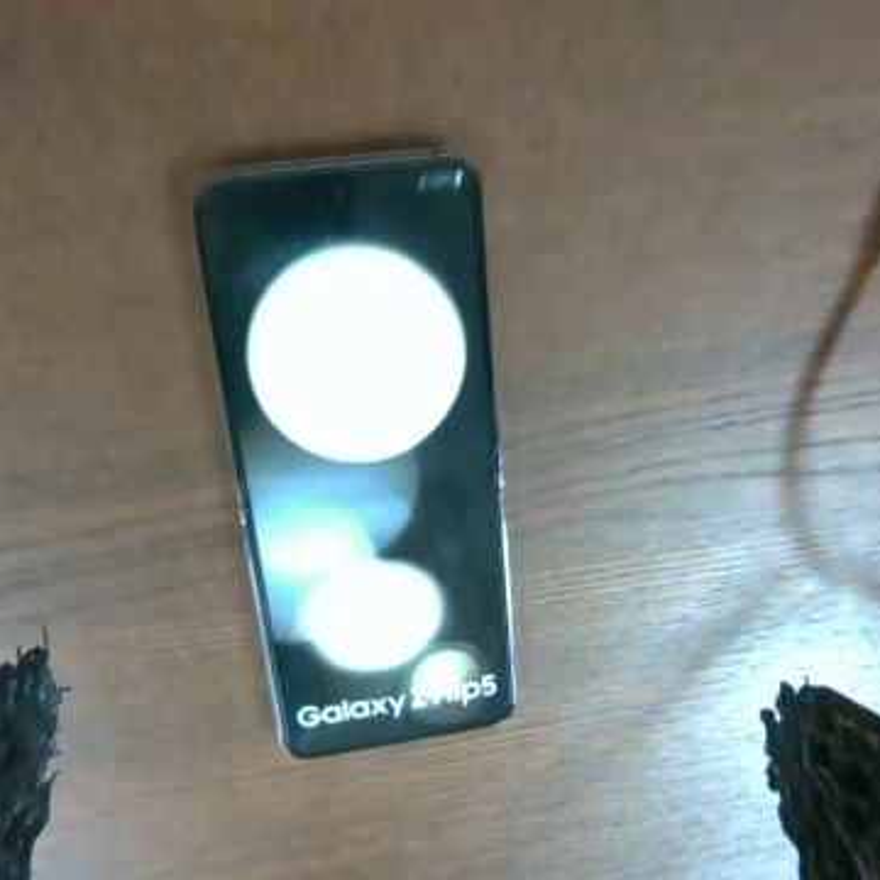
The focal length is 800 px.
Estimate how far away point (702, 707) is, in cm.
26.0
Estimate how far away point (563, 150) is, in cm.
20.7
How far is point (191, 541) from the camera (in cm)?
21.9
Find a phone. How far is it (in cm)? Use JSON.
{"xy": [343, 270], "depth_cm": 19.8}
